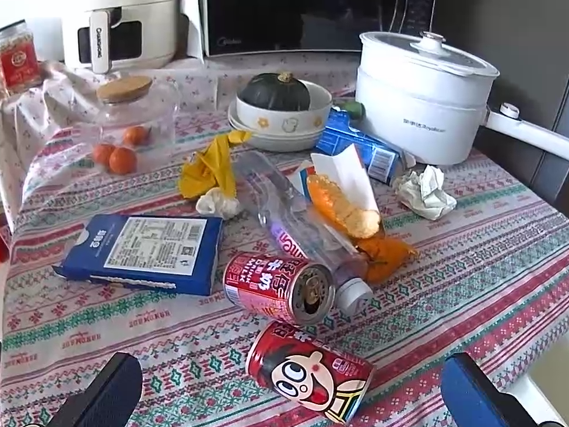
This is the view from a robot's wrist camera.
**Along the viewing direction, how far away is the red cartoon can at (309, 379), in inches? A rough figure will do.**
9 in

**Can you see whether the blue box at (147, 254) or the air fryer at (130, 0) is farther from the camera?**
The air fryer

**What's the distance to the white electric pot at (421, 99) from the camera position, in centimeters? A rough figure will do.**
45 cm

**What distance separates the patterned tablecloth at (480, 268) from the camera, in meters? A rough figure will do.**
0.38 m

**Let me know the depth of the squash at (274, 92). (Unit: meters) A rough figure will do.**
0.47 m

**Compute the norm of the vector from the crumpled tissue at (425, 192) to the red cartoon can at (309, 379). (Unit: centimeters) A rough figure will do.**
28 cm

